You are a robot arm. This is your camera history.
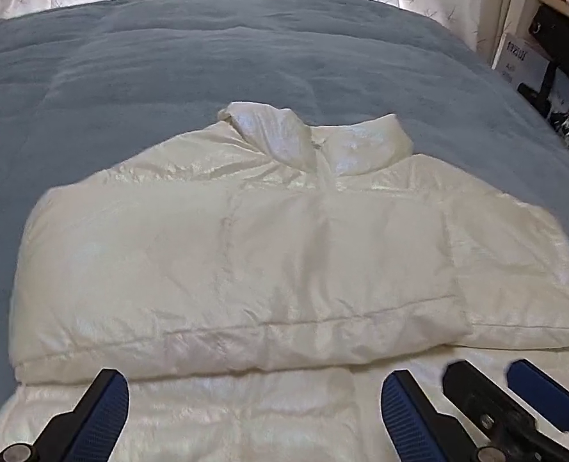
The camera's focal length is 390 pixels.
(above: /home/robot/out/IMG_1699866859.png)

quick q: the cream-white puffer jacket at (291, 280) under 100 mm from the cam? nope
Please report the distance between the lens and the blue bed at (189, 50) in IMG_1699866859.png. approx. 670 mm
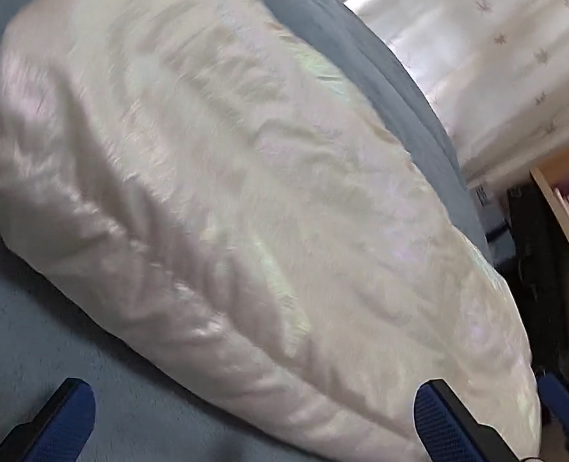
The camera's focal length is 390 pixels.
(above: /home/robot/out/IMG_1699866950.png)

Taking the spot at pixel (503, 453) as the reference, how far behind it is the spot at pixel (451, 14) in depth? approx. 1060 mm
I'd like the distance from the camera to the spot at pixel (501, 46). approx. 1160 mm
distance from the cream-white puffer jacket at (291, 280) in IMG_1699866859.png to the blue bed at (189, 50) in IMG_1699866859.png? approx. 569 mm
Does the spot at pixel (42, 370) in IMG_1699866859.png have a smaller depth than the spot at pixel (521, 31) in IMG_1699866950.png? yep
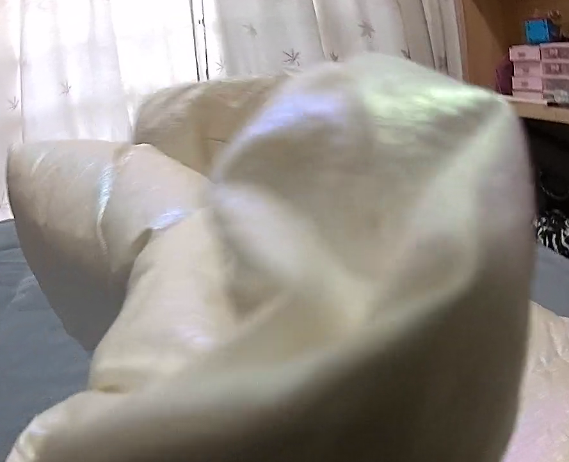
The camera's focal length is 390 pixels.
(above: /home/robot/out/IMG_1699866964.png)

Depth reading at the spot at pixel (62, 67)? approx. 1082 mm
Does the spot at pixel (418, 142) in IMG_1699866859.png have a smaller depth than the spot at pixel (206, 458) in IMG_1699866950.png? nope
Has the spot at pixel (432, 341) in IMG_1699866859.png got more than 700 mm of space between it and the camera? nope
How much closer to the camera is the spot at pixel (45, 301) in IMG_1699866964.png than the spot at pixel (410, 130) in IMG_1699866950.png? 247 mm
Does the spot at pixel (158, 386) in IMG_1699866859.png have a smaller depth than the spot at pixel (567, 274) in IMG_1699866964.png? yep
